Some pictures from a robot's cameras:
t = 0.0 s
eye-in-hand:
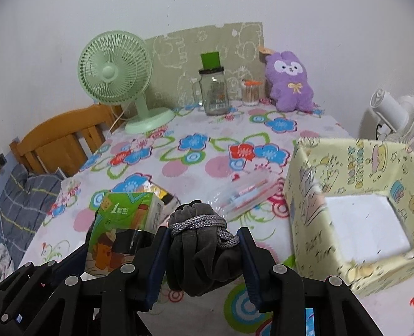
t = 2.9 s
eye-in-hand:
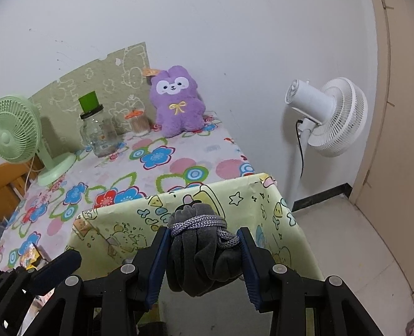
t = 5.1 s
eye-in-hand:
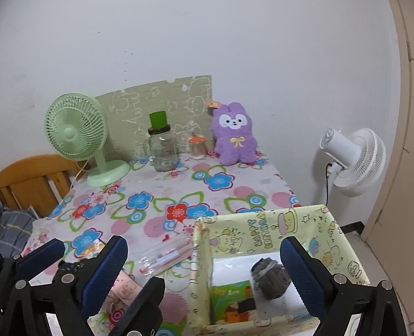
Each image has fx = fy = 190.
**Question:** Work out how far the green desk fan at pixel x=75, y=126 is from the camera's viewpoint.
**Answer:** 43.2 cm

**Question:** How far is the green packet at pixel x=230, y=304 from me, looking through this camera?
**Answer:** 19.2 cm

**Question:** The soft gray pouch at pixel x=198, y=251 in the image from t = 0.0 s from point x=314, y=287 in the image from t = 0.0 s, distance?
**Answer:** 6.7 cm

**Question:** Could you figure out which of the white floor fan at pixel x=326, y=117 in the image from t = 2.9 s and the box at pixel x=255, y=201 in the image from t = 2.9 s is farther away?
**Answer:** The white floor fan

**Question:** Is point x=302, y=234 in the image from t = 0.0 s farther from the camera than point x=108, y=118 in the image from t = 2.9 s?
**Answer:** Nope

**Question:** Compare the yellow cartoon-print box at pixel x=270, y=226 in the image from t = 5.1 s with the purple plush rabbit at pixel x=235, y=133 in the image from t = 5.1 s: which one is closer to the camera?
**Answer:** The yellow cartoon-print box

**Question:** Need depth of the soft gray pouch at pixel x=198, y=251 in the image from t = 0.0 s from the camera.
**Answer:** 10.4 cm

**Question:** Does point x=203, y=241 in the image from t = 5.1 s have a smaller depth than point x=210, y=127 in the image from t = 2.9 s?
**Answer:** Yep

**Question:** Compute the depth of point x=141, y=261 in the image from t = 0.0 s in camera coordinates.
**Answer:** 7.9 cm

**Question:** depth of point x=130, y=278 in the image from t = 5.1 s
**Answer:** 25.8 cm

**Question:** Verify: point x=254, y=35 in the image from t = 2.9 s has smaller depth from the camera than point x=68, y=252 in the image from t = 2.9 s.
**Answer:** Nope

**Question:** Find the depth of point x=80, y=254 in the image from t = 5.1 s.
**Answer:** 31.1 cm

